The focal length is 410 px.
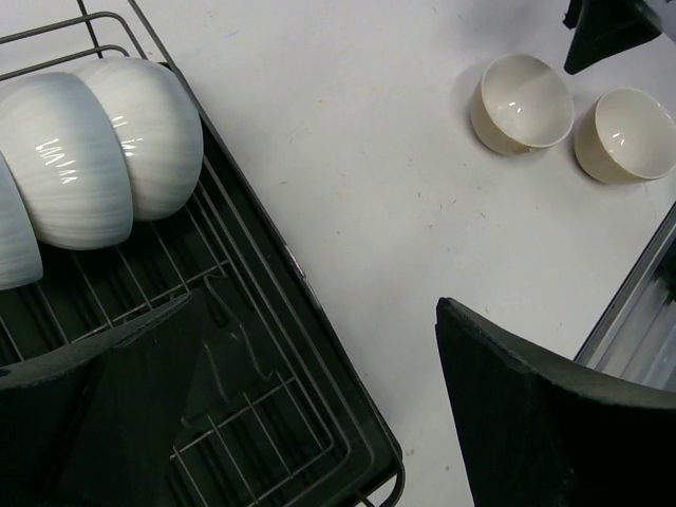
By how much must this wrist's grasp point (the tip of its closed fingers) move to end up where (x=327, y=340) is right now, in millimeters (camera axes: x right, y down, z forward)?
(-2, 57, 216)

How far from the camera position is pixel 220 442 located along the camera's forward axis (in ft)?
1.045

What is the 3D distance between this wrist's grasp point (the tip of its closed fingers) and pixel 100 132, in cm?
19.0

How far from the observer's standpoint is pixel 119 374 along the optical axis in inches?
3.56

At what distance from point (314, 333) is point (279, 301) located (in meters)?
0.041

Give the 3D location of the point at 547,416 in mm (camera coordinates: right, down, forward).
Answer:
(37, 28, 71)

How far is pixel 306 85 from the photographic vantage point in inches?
18.12

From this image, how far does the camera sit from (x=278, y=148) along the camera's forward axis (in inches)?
17.10

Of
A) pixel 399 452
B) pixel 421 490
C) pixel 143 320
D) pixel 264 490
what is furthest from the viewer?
pixel 421 490

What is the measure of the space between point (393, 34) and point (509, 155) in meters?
0.205

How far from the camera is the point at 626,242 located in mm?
509

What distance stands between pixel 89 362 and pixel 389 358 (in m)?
0.350

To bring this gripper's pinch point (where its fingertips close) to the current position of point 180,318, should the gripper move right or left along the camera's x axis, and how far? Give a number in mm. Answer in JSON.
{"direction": "left", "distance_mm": 42}

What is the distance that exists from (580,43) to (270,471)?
1.498ft

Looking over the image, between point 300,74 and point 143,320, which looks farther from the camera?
point 300,74

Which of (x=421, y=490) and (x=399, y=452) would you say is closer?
(x=399, y=452)

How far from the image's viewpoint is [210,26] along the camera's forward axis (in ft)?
1.478

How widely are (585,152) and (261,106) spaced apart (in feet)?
1.245

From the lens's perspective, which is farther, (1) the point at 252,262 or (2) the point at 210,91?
(2) the point at 210,91

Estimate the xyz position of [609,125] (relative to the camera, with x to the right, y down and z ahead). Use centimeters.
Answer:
(33.8, -16.2, 50.5)

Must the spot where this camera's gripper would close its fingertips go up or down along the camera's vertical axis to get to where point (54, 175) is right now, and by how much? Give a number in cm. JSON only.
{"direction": "up", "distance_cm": 6.4}

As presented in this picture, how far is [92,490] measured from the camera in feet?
0.269

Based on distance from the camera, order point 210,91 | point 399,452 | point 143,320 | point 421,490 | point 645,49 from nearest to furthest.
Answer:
1. point 143,320
2. point 399,452
3. point 421,490
4. point 210,91
5. point 645,49

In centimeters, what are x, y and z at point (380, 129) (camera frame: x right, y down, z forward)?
(5.0, -14.4, 46.7)

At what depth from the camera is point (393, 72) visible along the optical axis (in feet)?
1.607

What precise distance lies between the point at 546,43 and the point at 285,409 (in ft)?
1.883

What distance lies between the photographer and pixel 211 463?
0.312 meters
